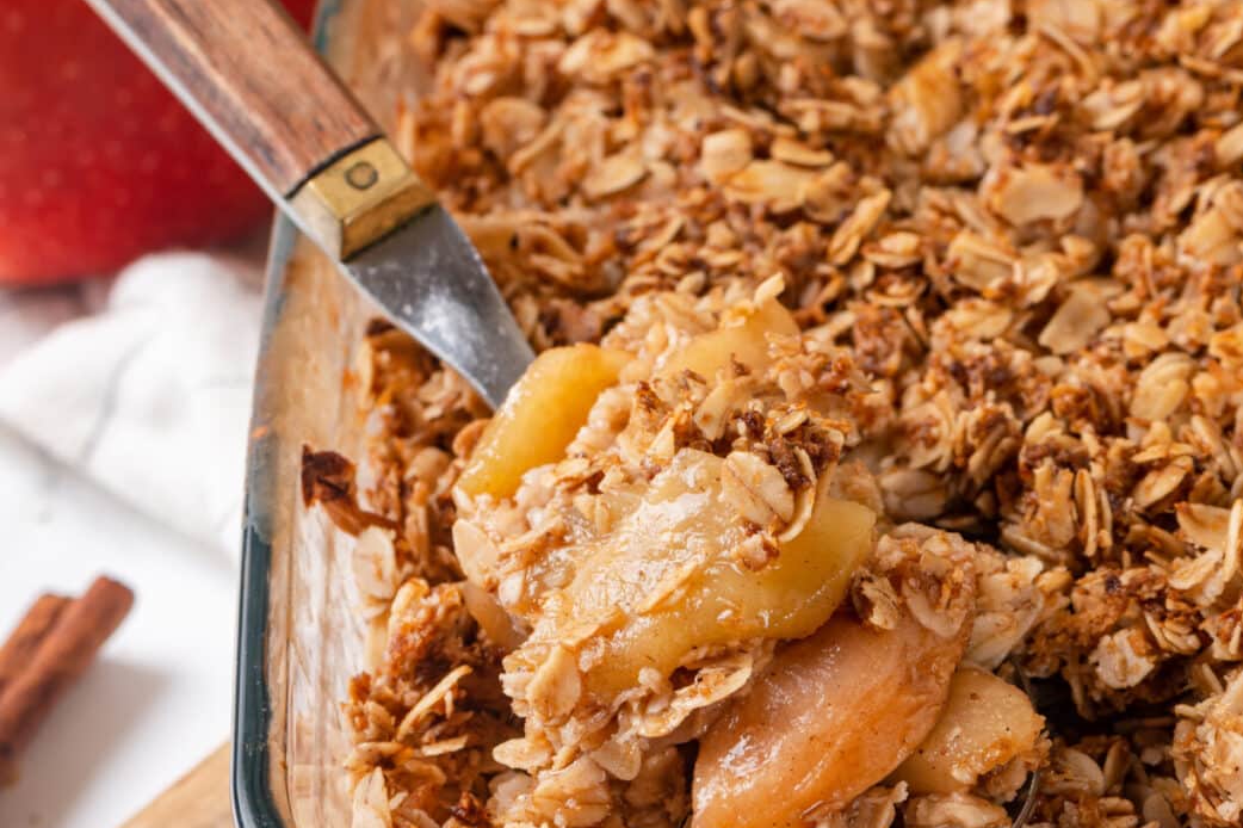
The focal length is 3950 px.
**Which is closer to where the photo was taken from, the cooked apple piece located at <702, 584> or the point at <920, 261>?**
the cooked apple piece located at <702, 584>

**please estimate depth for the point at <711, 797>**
44.6 cm

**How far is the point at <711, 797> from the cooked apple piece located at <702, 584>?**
2.4 cm

